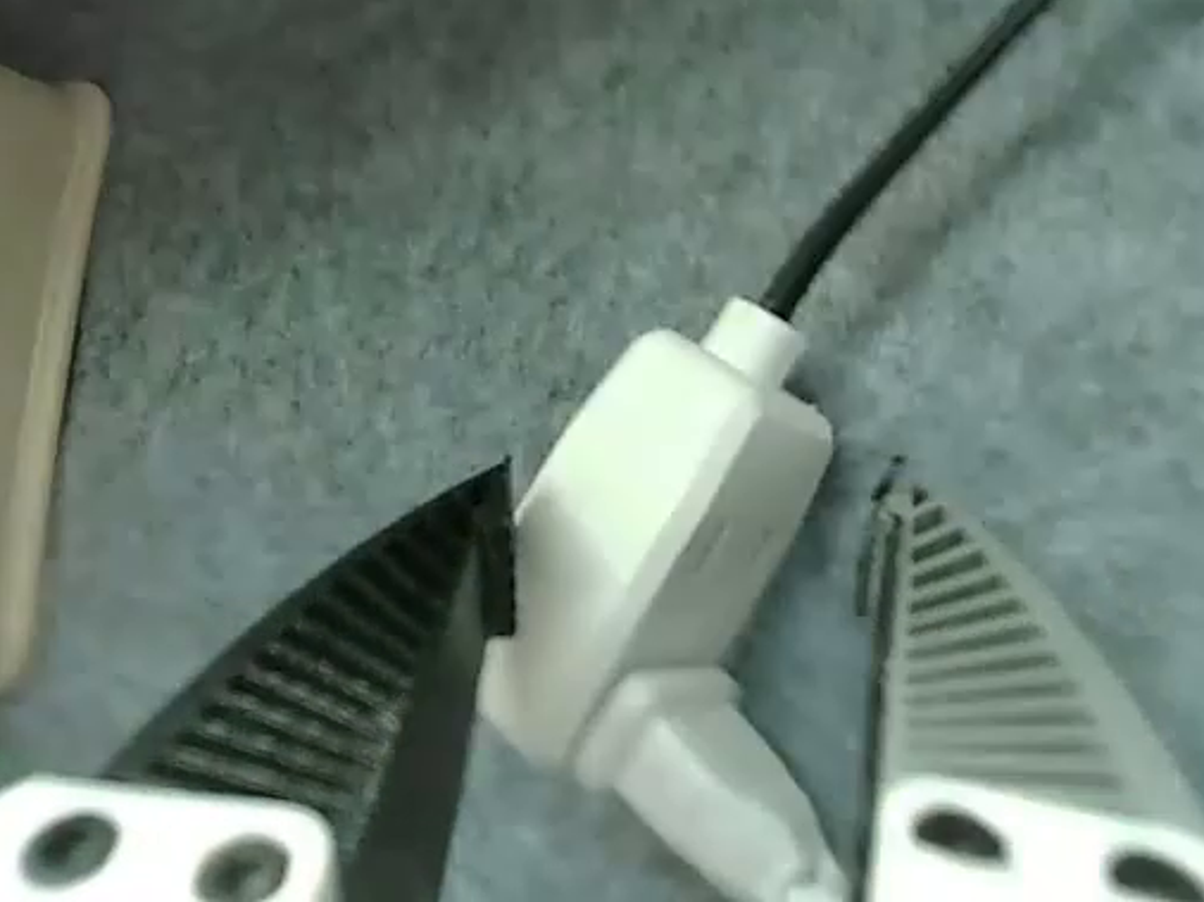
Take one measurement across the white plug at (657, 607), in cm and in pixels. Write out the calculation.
True span ≈ 5.6 cm
Opposite edges: (651, 333), (662, 835)
Apparent span = √((662 − 651)² + (835 − 333)²) = 502 px
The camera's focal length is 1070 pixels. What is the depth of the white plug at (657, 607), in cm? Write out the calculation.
Depth = focal length × true span / apparent span = 1070 × 5.6 / 502 = 11.9 cm
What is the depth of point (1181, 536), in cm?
11.0
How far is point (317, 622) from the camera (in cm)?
9.7
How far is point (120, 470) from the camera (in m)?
0.225
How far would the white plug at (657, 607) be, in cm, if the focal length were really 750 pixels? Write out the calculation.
Depth = focal length × true span / apparent span = 750 × 5.6 / 502 = 8.4 cm
